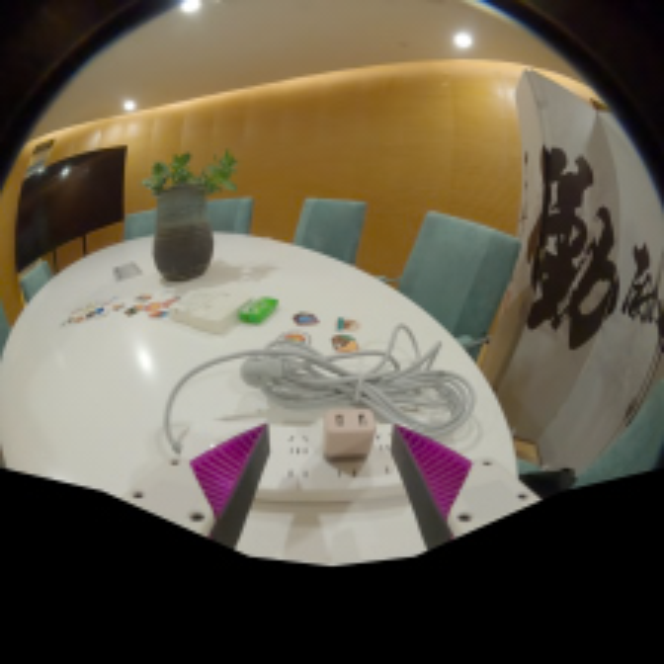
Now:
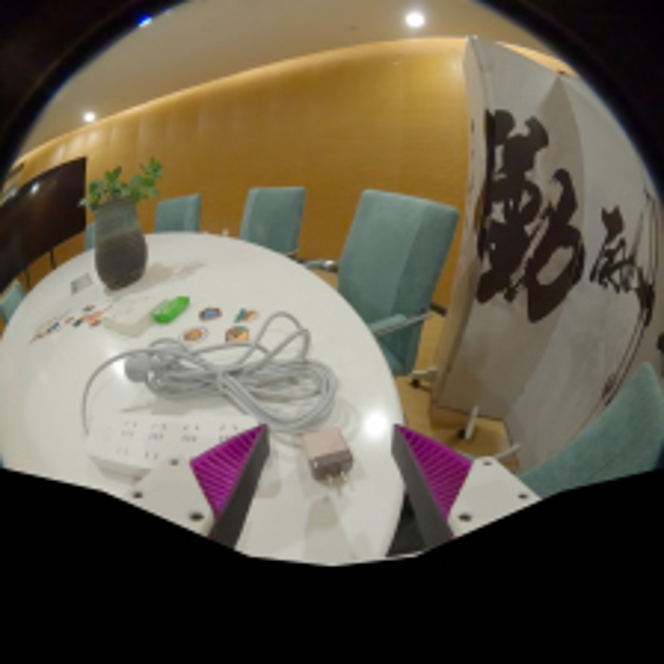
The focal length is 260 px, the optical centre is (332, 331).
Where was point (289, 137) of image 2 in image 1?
[338, 150]
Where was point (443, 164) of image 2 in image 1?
[489, 189]
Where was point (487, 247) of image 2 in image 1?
[540, 277]
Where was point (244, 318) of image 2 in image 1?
[345, 327]
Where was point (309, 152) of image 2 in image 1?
[358, 167]
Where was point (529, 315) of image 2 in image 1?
[569, 342]
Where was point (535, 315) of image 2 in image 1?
[574, 343]
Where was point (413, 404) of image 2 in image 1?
hidden
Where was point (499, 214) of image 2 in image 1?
[552, 247]
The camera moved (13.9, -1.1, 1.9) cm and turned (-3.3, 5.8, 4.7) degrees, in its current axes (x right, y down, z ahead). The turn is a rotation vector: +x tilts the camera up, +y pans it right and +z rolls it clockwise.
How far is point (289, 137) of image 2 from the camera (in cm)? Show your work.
Same point in image 1: (338, 150)
Lens distortion: too large to triangulate
Depth by eye ≈ 227.2 cm
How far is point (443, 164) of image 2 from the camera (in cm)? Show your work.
Same point in image 1: (489, 189)
Lens distortion: too large to triangulate
Depth by eye ≈ 164.9 cm
